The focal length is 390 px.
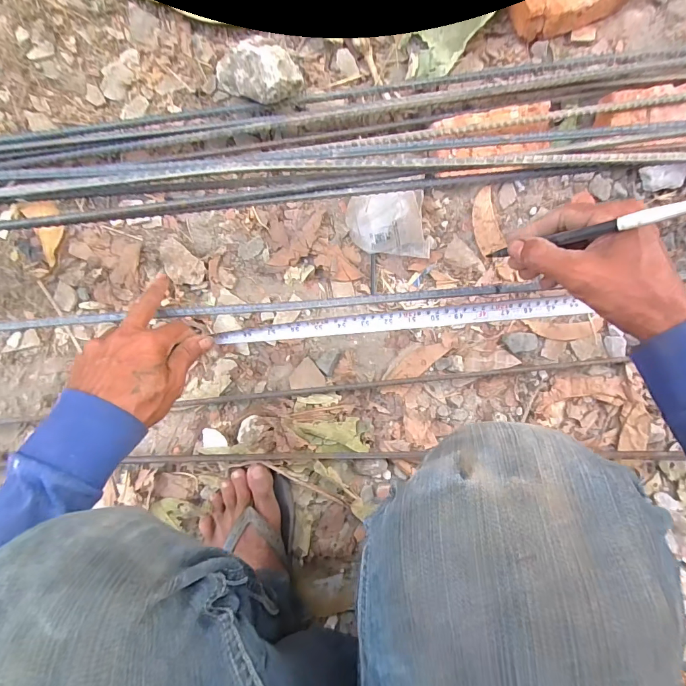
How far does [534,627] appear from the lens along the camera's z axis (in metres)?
0.132

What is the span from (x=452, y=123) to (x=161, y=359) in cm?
46.2

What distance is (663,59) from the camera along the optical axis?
1.774 feet

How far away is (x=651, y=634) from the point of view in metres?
0.131

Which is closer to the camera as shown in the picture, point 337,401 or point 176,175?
point 176,175

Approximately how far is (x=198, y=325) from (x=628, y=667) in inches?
20.57

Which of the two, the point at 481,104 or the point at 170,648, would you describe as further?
the point at 481,104

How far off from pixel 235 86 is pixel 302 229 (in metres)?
0.192

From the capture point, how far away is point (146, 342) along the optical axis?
348mm

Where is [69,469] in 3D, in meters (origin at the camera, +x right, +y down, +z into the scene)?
(-0.202, 0.093, 0.285)

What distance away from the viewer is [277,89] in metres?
0.471

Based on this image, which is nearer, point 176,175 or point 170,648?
point 170,648

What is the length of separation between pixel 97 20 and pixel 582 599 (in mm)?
734

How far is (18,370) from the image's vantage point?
0.530m

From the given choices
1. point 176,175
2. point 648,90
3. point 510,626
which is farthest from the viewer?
point 648,90

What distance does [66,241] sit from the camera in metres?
0.520

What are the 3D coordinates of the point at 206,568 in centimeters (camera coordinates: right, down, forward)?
(-6.9, 11.4, 19.5)

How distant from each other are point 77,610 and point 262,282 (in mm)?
453

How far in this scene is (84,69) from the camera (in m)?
0.501

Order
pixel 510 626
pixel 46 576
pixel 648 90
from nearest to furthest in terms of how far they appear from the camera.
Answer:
pixel 510 626, pixel 46 576, pixel 648 90

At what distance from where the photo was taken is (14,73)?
488 mm

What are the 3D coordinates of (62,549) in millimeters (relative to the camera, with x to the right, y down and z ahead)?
(-122, 90, 168)

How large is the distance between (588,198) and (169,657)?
2.180 ft
